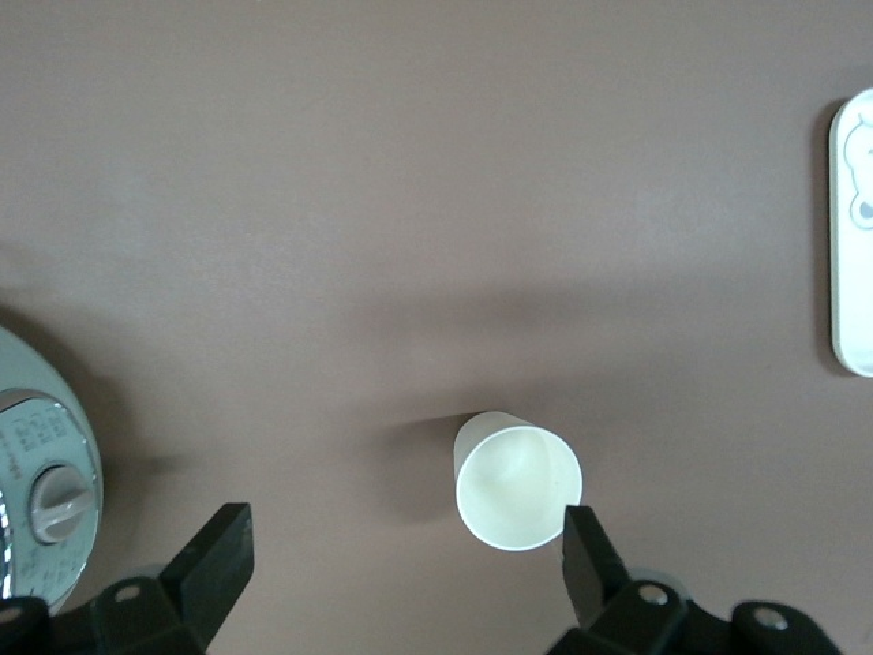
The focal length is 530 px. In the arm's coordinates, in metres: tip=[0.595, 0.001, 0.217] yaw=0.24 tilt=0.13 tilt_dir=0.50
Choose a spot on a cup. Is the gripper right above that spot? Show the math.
Cup: at (516, 470)
Where the gripper would land: (389, 403)
Gap right in the image ≈ 0.092 m
Gap up in the image ≈ -0.053 m
Image right, in the arm's axes = (cos(yaw), sin(yaw)) = (cos(0.24), sin(0.24)) = (0.971, 0.238)
Image up, in the arm's axes = (-sin(yaw), cos(yaw)) = (-0.238, 0.971)
Move = gap right × image right + gap up × image up = 0.092 × (0.971, 0.238) + (-0.053) × (-0.238, 0.971) = (0.102, -0.030) m
Target = tip + move = (0.595, 0.001) + (0.102, -0.030) = (0.697, -0.029) m
Length of the move = √(0.102² + (-0.030)²) = 0.106 m
Lined up (within 0.02 m)? 0.106 ≥ 0.02, so no
